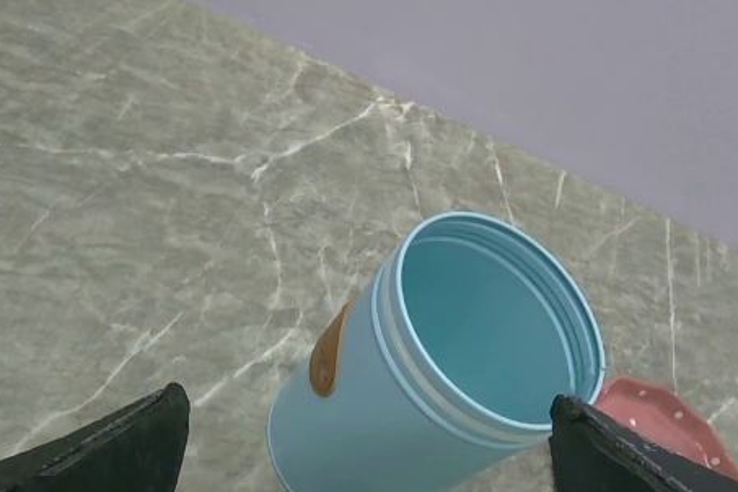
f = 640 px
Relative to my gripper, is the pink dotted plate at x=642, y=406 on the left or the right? Right
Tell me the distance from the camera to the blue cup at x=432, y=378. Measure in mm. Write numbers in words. Two hundred thirty-two millimetres
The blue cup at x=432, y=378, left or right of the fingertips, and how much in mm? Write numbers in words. Right: twenty millimetres
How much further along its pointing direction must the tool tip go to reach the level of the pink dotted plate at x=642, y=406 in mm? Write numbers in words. One hundred ninety-nine millimetres
